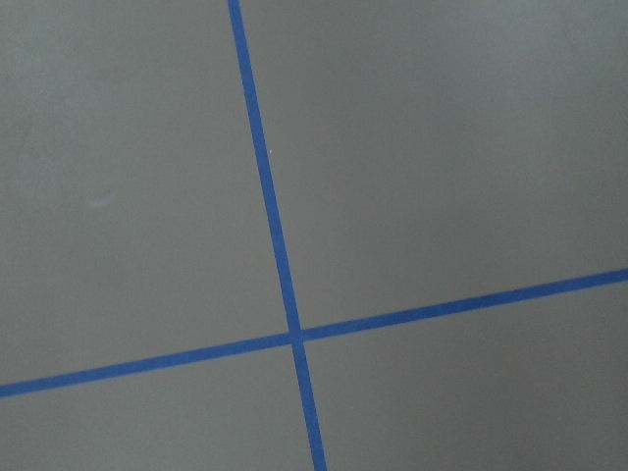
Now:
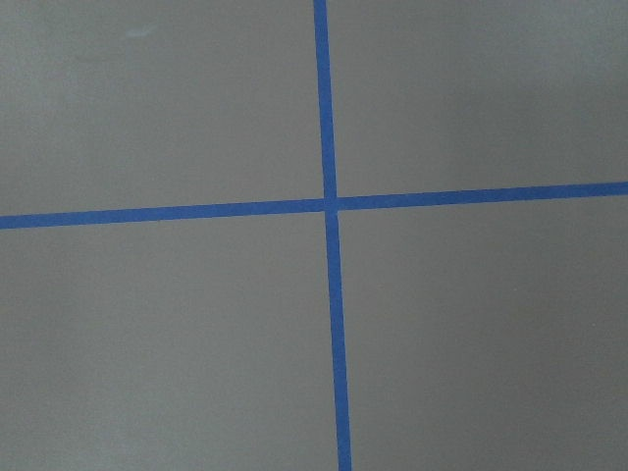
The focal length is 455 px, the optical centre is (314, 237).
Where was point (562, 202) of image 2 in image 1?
[510, 306]
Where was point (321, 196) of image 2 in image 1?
[286, 331]
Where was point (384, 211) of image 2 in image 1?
[346, 336]
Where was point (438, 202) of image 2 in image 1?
[395, 322]
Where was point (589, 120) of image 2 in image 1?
[522, 227]
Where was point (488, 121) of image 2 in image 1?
[429, 240]
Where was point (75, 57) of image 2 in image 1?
[45, 232]
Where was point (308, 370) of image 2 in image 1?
out of view
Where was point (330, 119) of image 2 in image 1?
[284, 258]
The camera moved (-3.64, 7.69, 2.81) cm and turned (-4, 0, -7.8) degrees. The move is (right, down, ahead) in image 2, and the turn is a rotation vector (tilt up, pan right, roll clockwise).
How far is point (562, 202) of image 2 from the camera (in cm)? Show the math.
In image 1: (510, 306)
Lens distortion: small
With the camera's turn undone = (510, 306) rotated by (4, 0, 7.8) degrees = (499, 299)
Parallax in y = 299 - 202 = 97 px
Pixels from centre = 299 - 237 = 62 px
Depth = (focal length * move down - pixels from centre * move ahead) / parallax = (455 * 7.69 - 62 * 2.81) / 97 = (3498.95 - 174.22) / 97 = 3324.73 / 97 = 34.3 cm
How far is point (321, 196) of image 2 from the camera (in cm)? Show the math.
In image 1: (286, 331)
Lens distortion: small
With the camera's turn undone = (286, 331) rotated by (4, 0, 7.8) degrees = (276, 294)
Parallax in y = 294 - 196 = 98 px
Pixels from centre = 294 - 237 = 57 px
Depth = (focal length * move down - pixels from centre * move ahead) / parallax = (455 * 7.69 - 57 * 2.81) / 98 = (3498.95 - 160.17) / 98 = 3338.78 / 98 = 34.1 cm
